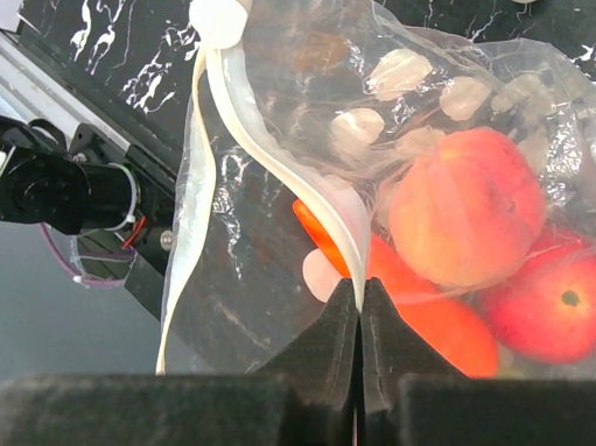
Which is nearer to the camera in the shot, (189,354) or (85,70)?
(189,354)

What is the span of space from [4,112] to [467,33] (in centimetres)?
55.9

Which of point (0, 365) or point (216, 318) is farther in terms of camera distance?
point (0, 365)

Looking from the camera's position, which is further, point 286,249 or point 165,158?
point 165,158

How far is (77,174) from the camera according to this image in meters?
0.443

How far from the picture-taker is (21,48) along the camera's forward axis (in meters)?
0.636

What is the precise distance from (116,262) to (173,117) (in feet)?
0.532

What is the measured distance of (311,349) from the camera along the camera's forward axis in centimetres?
9.2

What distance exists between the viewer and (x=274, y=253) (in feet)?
1.423

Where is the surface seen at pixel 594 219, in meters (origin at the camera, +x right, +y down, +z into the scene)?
(0.180, -0.002, 0.287)

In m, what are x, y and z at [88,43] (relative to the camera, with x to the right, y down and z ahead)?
(-0.219, -0.190, 0.564)

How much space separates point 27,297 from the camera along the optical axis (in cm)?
63.0

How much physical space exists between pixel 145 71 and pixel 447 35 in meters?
0.306

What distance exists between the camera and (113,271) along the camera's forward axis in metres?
0.545

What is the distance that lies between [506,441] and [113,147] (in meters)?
0.553

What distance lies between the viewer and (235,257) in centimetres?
45.7

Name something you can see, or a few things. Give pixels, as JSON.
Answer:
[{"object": "zipper strip", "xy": [202, 147]}, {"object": "round peach-coloured toy fruit", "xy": [465, 205]}, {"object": "clear dotted zip-top plastic bag", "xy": [395, 90]}]

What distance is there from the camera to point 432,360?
85 millimetres
